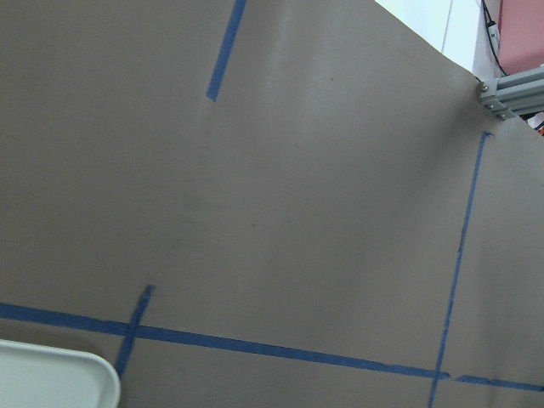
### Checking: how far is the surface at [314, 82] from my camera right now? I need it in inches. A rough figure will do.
I'd say 16 in.

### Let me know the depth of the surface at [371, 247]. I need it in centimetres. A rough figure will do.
45 cm, roughly.

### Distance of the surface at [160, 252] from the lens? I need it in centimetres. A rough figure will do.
That's 33 cm.

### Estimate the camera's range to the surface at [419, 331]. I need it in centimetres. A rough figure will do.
Looks like 49 cm.

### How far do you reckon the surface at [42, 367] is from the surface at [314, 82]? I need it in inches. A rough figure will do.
roughly 14 in

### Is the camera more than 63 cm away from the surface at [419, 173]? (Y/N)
N

